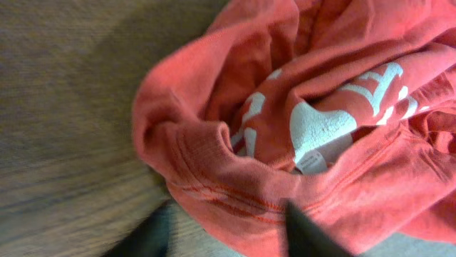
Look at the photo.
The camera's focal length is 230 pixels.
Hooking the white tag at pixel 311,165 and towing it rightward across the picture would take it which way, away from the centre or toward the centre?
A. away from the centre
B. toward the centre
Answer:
A
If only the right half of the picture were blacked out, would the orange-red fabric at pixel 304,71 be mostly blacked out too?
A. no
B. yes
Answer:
B
